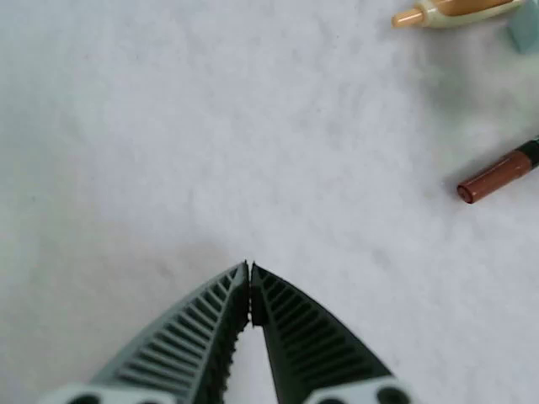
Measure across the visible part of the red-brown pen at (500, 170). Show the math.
True size ≈ 1.2 cm
Endpoints: (496, 162), (508, 183)
Size in pixels = sqrt((508 - 496)^2 + (183 - 162)^2) = 24 px
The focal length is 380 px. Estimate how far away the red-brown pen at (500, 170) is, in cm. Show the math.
Distance from the camera = focal length * true size / size in pixels = 380 * 1.2 / 24 = 19.0 cm
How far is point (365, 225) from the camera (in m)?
0.203
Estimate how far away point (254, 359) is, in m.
0.196
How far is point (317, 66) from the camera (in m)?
0.212
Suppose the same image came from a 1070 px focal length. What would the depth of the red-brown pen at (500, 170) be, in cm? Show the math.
Distance from the camera = focal length * true size / size in pixels = 1070 * 1.2 / 24 = 53.5 cm
